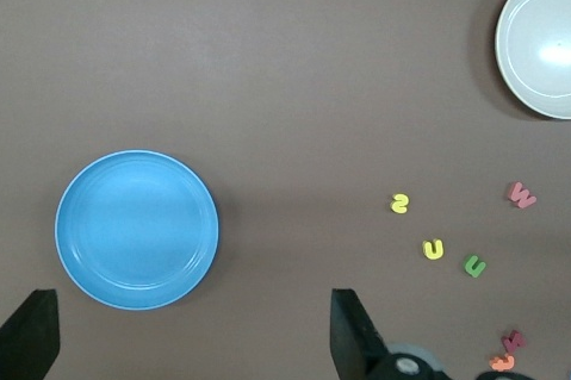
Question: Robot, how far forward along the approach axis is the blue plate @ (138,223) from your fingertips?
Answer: About 41.0 centimeters

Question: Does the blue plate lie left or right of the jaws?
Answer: Left

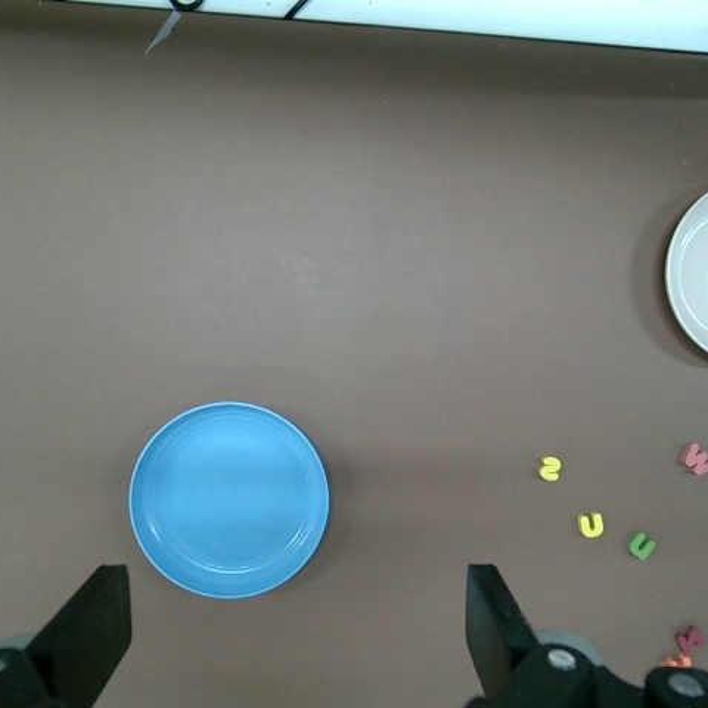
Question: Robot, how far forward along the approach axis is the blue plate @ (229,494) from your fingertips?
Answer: About 41.6 centimeters

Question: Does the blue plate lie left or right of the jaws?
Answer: Left

